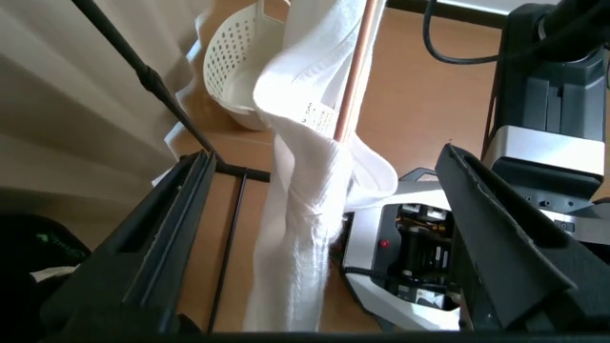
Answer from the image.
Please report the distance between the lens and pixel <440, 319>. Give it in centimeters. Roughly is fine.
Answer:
~100 centimeters.
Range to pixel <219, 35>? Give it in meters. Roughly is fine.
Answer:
~1.13 meters.
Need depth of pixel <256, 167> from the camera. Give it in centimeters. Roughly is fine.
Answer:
~136 centimeters.
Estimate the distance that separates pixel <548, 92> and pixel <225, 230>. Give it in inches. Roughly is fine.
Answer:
~45 inches.
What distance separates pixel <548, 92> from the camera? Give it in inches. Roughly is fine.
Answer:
~19 inches.
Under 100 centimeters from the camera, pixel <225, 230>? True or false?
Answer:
False.
